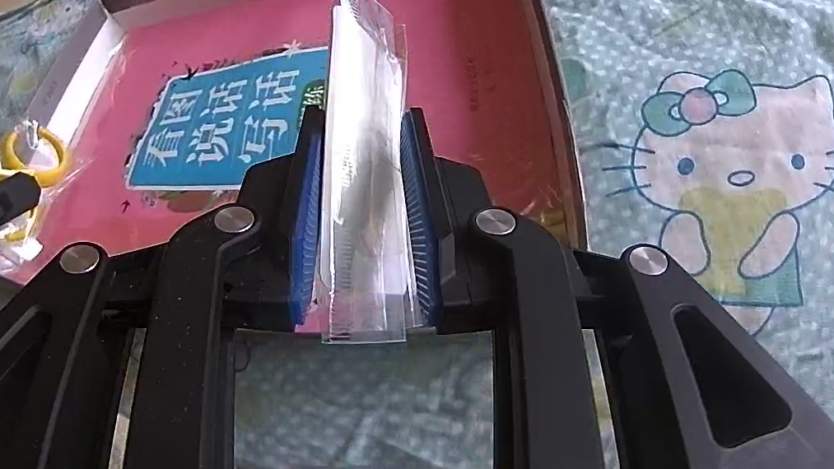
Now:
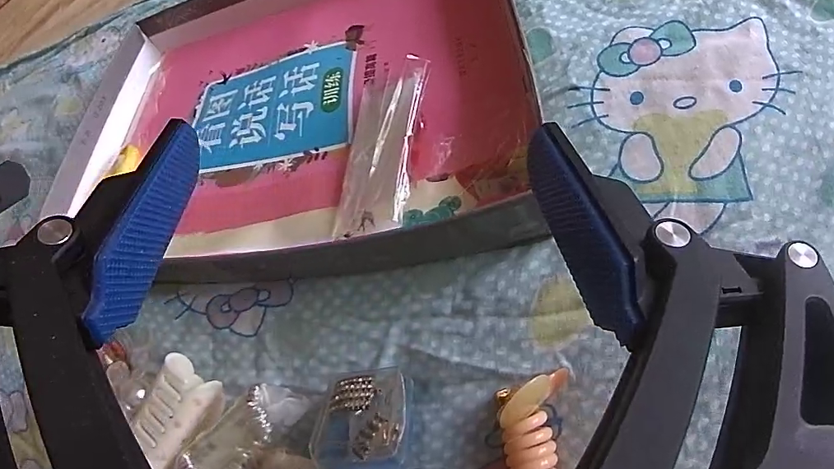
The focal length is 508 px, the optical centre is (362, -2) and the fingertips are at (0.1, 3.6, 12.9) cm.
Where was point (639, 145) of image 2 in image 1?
[684, 227]
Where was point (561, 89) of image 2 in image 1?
[595, 144]
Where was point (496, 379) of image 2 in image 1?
out of view
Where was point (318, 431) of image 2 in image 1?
out of view
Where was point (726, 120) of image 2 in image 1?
[785, 204]
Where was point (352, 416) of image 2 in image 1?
out of view
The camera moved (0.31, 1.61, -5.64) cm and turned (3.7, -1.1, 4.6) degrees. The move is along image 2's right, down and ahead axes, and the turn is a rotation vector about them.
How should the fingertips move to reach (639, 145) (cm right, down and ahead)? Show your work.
Match in image 1: (684, 227)
Lens distortion: too large to triangulate
Depth by eye ≈ 18.6 cm
Right of the camera ≈ 11.8 cm
Down from the camera ≈ 6.2 cm
From the fingertips = (right, down, depth) − fingertips = (11.8, 6.2, 18.6) − (0.1, 3.6, 12.9) = (11.7, 2.6, 5.7) cm
Between the fingers? no
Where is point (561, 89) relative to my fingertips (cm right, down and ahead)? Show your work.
Match in image 1: (595, 144)
Lens distortion: too large to triangulate
Depth by eye ≈ 22.5 cm
Right of the camera ≈ 9.4 cm
Down from the camera ≈ 4.3 cm
From the fingertips = (right, down, depth) − fingertips = (9.4, 4.3, 22.5) − (0.1, 3.6, 12.9) = (9.3, 0.7, 9.6) cm
Between the fingers? no
